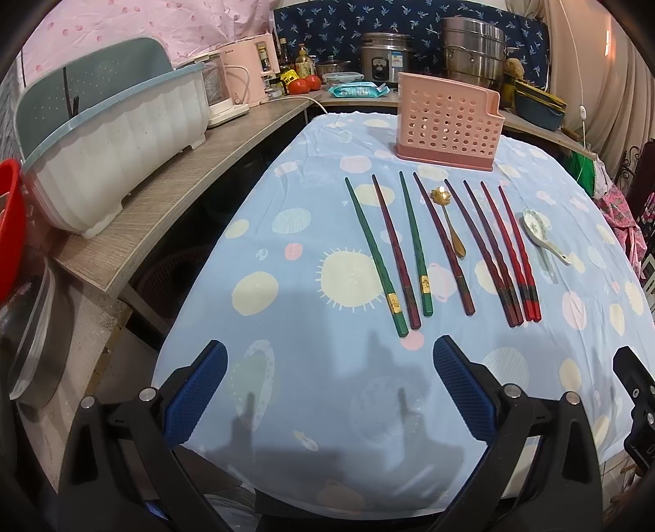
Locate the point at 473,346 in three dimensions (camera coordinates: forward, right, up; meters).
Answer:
(0.172, 0.118, -0.066)

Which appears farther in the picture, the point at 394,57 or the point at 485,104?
the point at 394,57

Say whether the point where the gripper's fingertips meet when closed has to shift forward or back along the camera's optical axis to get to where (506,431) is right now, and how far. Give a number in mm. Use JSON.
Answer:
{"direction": "back", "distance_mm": 85}

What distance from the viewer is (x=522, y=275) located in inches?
8.17

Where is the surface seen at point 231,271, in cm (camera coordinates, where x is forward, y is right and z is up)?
(24.8, -10.0, -0.7)

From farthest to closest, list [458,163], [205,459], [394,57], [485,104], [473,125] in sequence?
1. [394,57]
2. [458,163]
3. [473,125]
4. [485,104]
5. [205,459]

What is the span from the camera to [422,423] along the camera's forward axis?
5.50 inches

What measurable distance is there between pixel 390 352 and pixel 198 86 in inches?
21.15

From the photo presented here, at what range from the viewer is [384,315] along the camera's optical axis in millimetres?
202

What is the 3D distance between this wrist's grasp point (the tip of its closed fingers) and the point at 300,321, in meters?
0.078

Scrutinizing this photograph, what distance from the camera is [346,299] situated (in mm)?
215

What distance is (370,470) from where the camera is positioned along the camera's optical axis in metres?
0.122

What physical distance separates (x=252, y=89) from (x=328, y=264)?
701mm

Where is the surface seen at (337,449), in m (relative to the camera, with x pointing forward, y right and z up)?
(0.135, 0.006, -0.122)

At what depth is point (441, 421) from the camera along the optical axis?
138 millimetres

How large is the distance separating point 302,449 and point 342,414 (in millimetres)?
38

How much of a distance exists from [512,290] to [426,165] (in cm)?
24.7

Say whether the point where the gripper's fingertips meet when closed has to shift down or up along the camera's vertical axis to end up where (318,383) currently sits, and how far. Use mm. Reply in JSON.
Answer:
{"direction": "down", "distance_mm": 51}

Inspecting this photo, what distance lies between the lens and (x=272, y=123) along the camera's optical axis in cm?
45.7

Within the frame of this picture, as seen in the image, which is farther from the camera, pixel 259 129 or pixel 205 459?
pixel 259 129

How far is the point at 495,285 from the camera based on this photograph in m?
0.207

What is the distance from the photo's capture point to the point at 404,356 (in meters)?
0.176

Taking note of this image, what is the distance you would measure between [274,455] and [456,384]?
0.129m

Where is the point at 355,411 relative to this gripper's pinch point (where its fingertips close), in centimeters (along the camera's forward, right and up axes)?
(2.2, 2.0, -6.6)

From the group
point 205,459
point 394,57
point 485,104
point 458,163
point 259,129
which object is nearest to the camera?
point 205,459

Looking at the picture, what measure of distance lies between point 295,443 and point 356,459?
1.68 inches
